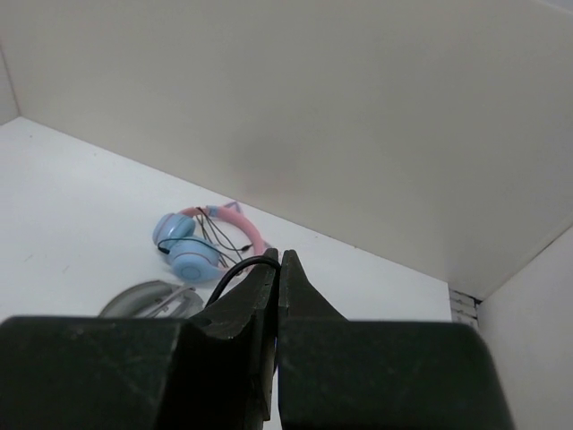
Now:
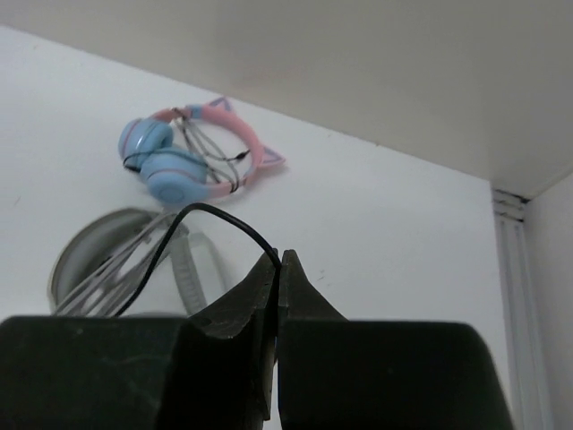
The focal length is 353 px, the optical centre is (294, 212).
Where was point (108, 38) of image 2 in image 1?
[154, 152]
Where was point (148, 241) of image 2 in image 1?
[165, 310]
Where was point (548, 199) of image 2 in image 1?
[495, 300]
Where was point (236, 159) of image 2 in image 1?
[242, 249]
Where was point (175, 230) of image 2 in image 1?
[190, 302]
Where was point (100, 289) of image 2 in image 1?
hidden
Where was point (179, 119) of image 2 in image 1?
[199, 216]
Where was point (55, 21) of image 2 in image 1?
[117, 138]
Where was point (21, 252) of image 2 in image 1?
[64, 309]
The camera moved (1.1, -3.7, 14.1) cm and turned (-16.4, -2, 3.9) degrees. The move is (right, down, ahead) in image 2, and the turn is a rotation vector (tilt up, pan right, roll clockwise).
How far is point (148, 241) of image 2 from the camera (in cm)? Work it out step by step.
Match in image 1: (165, 310)
Lens distortion: small
Without the rotation = (165, 310) rotated by (16.4, 2, -3.9) degrees = (187, 214)
Parallax in x = 187 − 148 = 39 px
Pixels from centre = 187 − 294 = -107 px
Depth = (focal length × move right − pixels from centre × move ahead) / parallax = (353 × 1.1 − (-107) × 14.1) / 39 = (388.3 − (-1508.7)) / 39 = 1897 / 39 = 48.6 cm
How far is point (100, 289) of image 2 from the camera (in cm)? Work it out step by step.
Match in image 1: hidden, so can't triangulate
Estimated depth ≈ 43.5 cm
